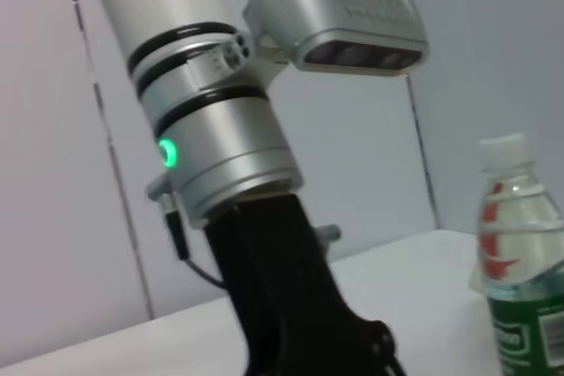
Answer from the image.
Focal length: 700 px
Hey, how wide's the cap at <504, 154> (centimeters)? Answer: Roughly 2.7 cm
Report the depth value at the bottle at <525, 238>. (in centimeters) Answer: Roughly 42.0 cm
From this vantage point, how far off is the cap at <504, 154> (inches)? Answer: Roughly 16.7 in
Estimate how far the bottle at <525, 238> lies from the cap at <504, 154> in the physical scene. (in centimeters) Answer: Roughly 5.2 cm
